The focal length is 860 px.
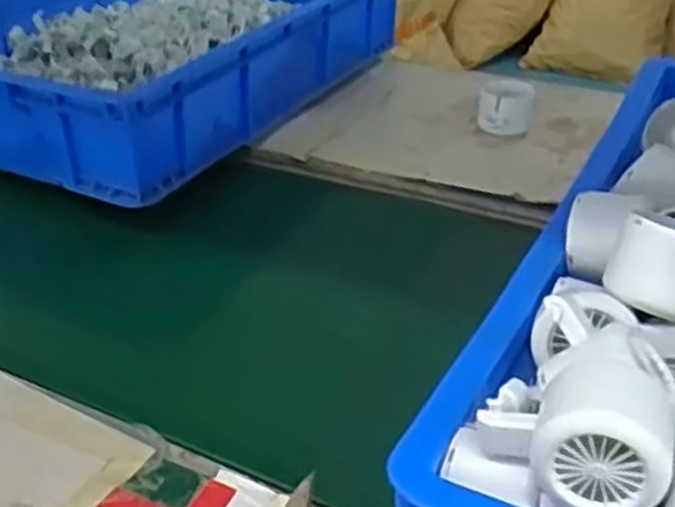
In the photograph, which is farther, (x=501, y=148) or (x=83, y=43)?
(x=83, y=43)

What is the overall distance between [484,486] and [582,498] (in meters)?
0.05

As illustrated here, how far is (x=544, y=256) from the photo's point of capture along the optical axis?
55.7 cm

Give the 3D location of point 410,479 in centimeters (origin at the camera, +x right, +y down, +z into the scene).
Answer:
(3.4, 10.8, 41.1)

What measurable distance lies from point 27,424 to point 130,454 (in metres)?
0.09

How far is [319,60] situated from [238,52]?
0.557 ft

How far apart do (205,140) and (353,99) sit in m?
0.24

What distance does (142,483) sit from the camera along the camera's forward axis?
1.821 feet

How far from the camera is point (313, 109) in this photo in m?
1.04

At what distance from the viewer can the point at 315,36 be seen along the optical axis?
103.3cm

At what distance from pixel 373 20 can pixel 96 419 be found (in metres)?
0.73

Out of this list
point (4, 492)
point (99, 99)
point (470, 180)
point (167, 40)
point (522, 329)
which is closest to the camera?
point (522, 329)

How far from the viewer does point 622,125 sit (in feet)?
2.34

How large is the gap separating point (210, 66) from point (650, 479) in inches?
24.81

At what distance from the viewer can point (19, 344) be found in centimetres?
113.8

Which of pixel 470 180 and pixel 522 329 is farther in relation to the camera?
pixel 470 180

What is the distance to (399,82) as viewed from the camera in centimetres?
112.8

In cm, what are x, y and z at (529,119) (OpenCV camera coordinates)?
(21.2, -14.9, 98.6)

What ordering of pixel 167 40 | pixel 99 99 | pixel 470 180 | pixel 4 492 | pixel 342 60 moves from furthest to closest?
pixel 342 60, pixel 167 40, pixel 470 180, pixel 99 99, pixel 4 492

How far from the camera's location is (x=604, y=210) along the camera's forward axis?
1.836ft

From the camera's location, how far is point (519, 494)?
40.7 cm

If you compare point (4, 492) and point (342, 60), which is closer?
point (4, 492)

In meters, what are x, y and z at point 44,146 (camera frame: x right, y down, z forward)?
(-0.299, -0.110, 0.861)
